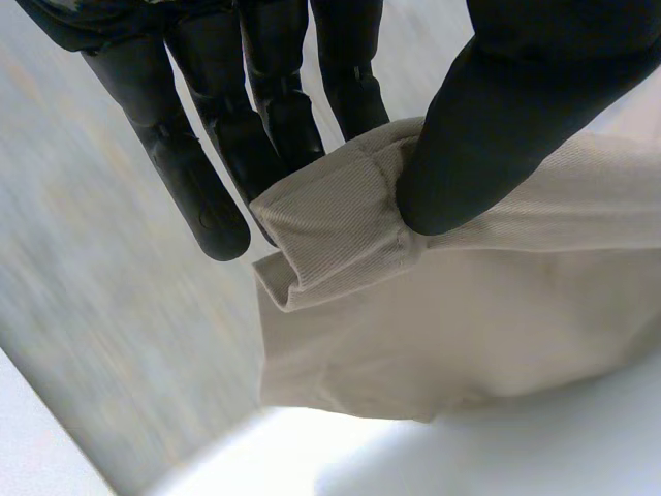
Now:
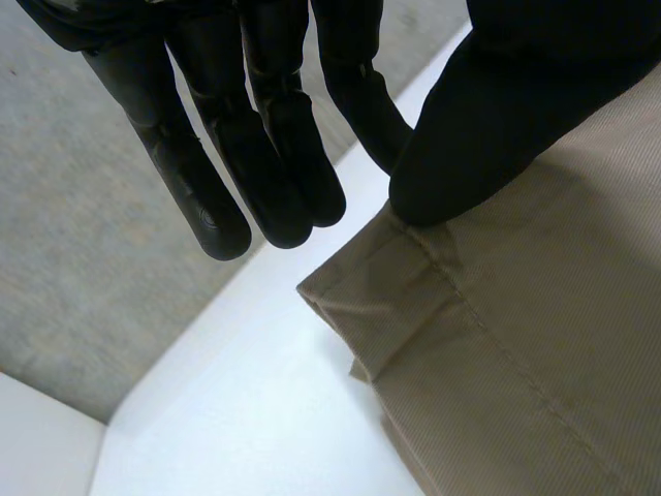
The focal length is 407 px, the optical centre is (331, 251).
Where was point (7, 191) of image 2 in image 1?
[151, 291]
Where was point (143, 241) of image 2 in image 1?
[243, 361]
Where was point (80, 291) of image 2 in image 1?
[173, 395]
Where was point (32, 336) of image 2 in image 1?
[117, 427]
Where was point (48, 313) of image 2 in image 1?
[138, 408]
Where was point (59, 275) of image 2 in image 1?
[161, 374]
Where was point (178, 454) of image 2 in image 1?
out of view
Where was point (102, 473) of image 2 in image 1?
out of view
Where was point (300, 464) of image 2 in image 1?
out of view
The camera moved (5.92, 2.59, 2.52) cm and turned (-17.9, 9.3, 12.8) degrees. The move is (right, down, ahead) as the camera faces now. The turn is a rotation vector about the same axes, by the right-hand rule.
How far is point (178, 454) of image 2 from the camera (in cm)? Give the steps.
Same point in image 1: out of view, so can't triangulate
Depth by eye ≈ 38.7 cm
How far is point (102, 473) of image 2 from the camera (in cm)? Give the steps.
Same point in image 1: out of view, so can't triangulate
Depth by eye ≈ 48.7 cm
